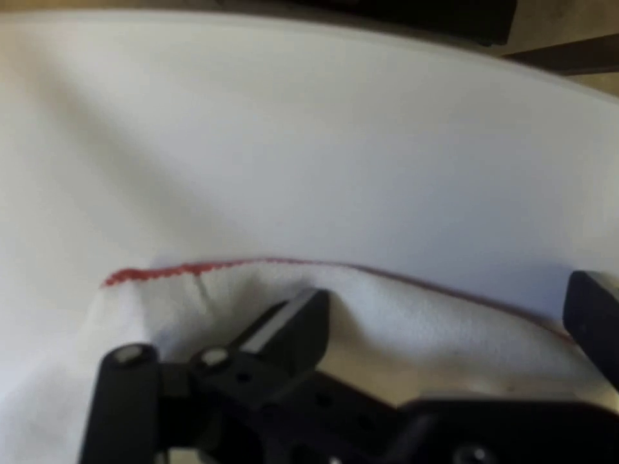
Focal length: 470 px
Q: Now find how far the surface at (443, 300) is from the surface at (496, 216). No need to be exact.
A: 3 cm
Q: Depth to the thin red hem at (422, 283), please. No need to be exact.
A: 15 cm
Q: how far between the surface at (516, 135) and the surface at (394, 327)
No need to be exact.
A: 7 cm
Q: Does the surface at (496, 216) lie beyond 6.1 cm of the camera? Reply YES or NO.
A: YES
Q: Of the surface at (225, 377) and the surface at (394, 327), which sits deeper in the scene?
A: the surface at (394, 327)
